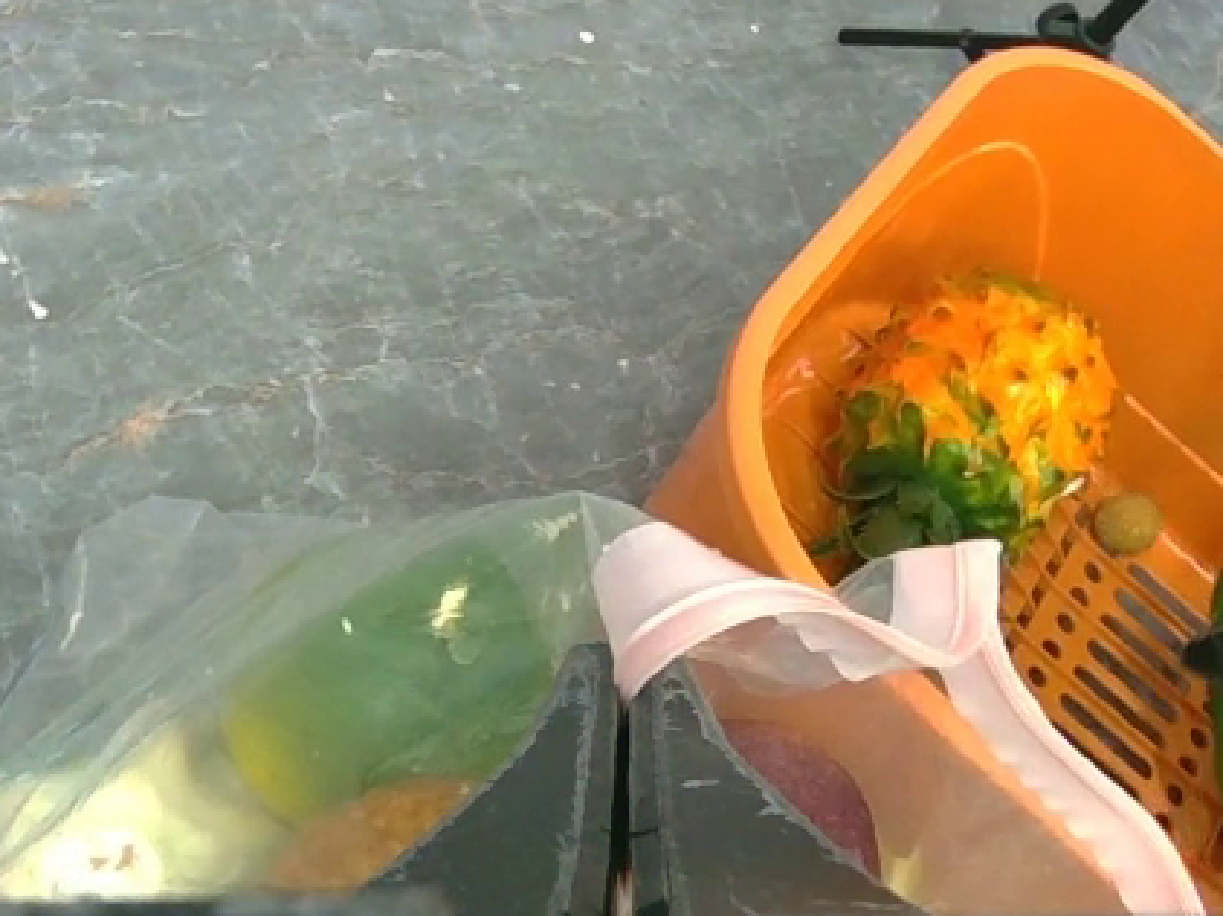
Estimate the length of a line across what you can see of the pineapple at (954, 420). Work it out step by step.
Actual size ≈ 9.4 cm
Edge pixels: (844, 398), (1100, 451)
Size in pixels = √((1100 − 844)² + (451 − 398)²) = 261 px
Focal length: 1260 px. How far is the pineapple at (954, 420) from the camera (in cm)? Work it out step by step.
Depth = focal length × actual size ÷ size in pixels = 1260 × 9.4 ÷ 261 = 45.4 cm
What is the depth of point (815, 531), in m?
0.484
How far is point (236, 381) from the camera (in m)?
0.462
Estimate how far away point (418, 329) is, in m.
0.498
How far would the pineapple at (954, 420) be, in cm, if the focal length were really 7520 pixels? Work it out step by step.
Depth = focal length × actual size ÷ size in pixels = 7520 × 9.4 ÷ 261 = 270.8 cm
